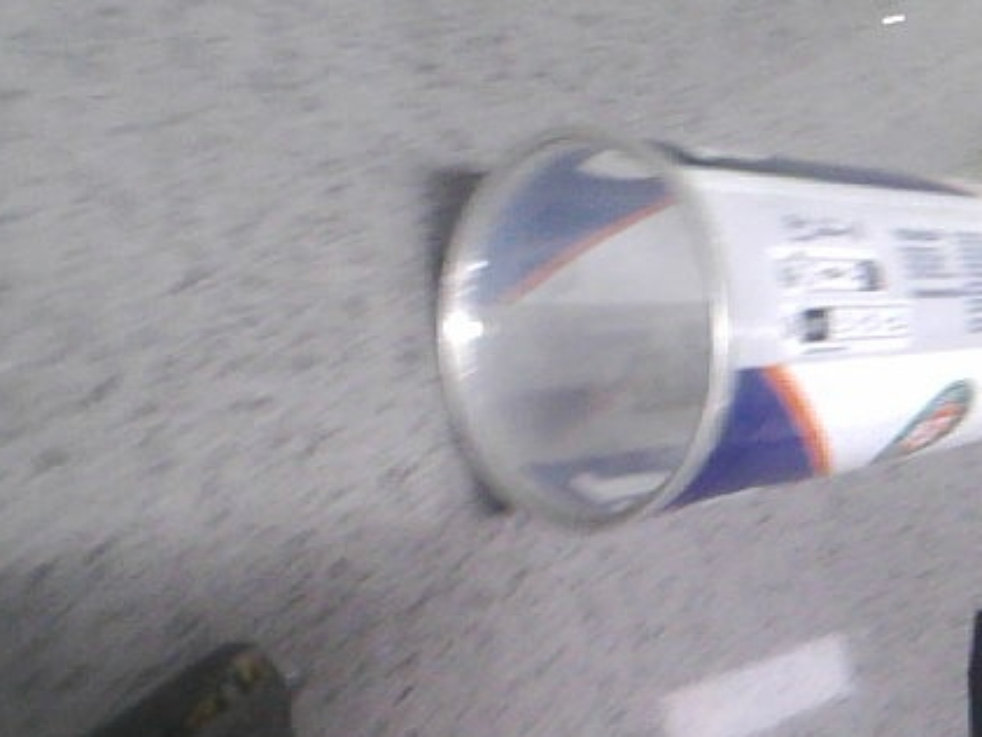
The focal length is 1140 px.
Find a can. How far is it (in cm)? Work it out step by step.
Position in the image: (843, 295)
Opposite edges: (760, 485), (806, 164)
Apparent span = √((806 - 760)² + (485 - 164)²) = 324 px
Actual span ≈ 6.5 cm
Distance from the camera = focal length · actual span / apparent span = 1140 · 6.5 / 324 = 22.9 cm
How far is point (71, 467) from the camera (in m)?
0.183
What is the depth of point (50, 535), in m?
0.179
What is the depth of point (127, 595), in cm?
18.5
